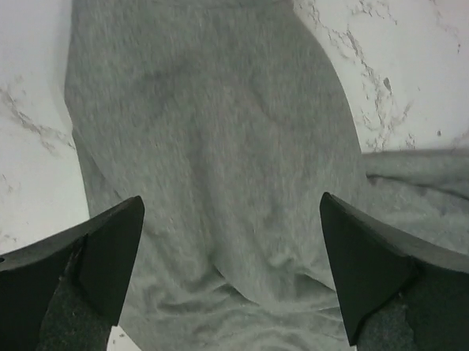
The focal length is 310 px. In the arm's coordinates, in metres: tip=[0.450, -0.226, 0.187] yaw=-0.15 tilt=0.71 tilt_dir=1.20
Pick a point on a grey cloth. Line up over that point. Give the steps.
Grey cloth: at (208, 106)
Going straight down, the gripper lands at: (205, 155)
Offset right in the image ≈ 0.005 m
Offset up in the image ≈ 0.044 m
Image right, in the arm's axes = (cos(yaw), sin(yaw)) = (cos(-0.15), sin(-0.15)) = (0.989, -0.149)
Image up, in the arm's axes = (-sin(yaw), cos(yaw)) = (0.149, 0.989)
Move = offset right × image right + offset up × image up = 0.005 × (0.989, -0.149) + 0.044 × (0.149, 0.989) = (0.012, 0.043) m
Goal = tip + move = (0.450, -0.226) + (0.012, 0.043) = (0.462, -0.183) m
Length of the move = √(0.012² + 0.043²) = 0.045 m
Lined up to begin with (within 0.02 m)? 0.045 ≥ 0.02, so no
